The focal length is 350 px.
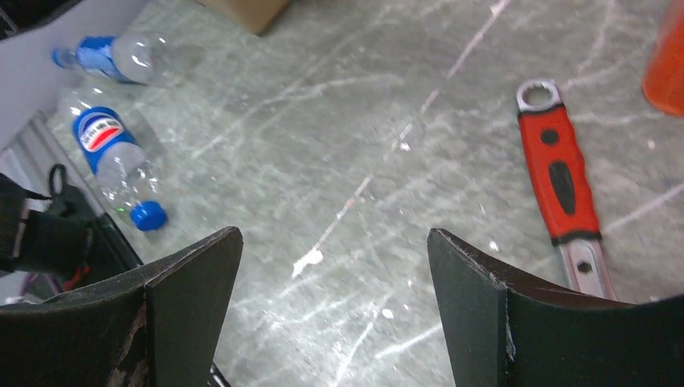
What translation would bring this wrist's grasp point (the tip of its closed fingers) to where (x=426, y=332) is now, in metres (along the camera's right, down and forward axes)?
(0.063, 0.085, 0.107)

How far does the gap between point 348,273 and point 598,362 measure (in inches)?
9.61

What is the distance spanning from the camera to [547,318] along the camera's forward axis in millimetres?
62

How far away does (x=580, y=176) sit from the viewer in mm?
242

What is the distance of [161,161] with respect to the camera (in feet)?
1.37

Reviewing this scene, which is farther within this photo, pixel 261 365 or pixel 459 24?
pixel 459 24

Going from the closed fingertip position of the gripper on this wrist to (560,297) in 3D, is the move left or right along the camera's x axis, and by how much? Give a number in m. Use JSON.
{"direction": "right", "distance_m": 0.051}

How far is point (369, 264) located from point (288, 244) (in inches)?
3.16

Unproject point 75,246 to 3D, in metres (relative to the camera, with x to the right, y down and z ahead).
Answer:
(-0.298, 0.059, 0.378)

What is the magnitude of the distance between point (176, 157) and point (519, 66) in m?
0.38

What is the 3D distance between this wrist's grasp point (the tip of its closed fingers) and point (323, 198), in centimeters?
17.6

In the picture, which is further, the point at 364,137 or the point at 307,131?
the point at 307,131

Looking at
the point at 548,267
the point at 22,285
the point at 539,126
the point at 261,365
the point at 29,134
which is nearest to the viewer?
the point at 548,267

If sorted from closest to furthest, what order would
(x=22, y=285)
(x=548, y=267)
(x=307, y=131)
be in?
1. (x=548, y=267)
2. (x=307, y=131)
3. (x=22, y=285)

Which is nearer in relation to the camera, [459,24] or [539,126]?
[539,126]

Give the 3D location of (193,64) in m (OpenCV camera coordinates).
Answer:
(-0.205, -0.169, 0.461)

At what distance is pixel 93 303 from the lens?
0.07 m

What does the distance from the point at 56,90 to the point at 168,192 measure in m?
0.34

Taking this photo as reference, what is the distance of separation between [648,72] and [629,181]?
8.3 centimetres

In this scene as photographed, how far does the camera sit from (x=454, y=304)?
0.374ft

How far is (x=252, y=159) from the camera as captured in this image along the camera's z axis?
0.37 m

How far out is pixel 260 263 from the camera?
1.064ft

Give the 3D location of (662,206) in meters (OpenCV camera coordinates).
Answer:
(0.211, 0.010, 0.232)

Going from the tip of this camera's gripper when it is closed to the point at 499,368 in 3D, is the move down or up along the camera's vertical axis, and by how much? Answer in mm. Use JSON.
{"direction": "down", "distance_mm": 22}

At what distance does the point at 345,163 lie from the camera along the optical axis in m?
0.33

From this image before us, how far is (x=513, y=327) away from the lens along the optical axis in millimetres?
74

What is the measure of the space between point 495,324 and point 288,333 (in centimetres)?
24.2
